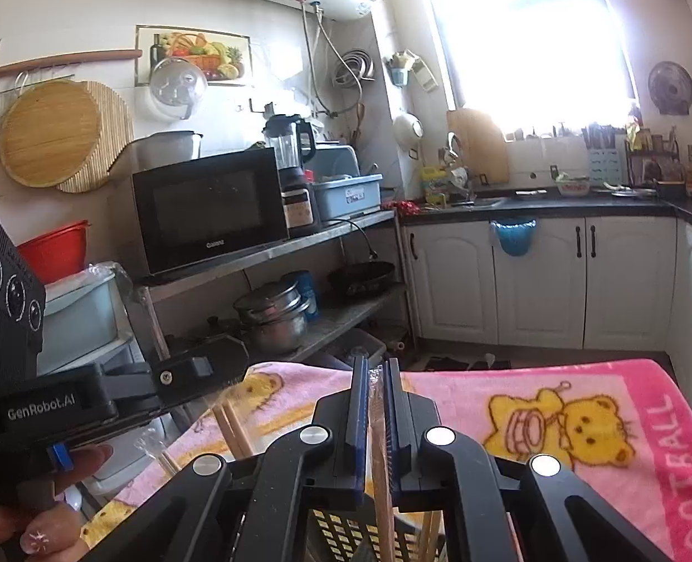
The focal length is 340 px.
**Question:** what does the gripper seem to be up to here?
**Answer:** it looks like it's handling thin wooden sticks, probably chopsticks, at a slotted holder.

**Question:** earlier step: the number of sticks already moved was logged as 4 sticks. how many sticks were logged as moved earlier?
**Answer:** the earlier log says 4 sticks were moved.

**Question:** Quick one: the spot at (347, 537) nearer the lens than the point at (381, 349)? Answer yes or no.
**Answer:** yes

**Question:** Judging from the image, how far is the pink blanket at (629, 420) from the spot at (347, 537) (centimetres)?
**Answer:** 38.6 cm

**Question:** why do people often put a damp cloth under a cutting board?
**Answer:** to stop it from slipping

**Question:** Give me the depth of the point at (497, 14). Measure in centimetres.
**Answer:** 145.7 cm

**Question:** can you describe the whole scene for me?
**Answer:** it's a home kitchen with white cabinets, a dark countertop and a bright window at the back. a metal shelf on the left holds a microwave, a blender and some pots. in front, a black gripper is working over a pink cloth with yellow cartoon bears, with some wooden sticks and a slotted holder below it.

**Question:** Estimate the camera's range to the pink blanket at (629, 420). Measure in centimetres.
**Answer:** 30.7 cm

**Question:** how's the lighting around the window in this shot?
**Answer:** it's very bright there, with the window blown out to almost pure white.

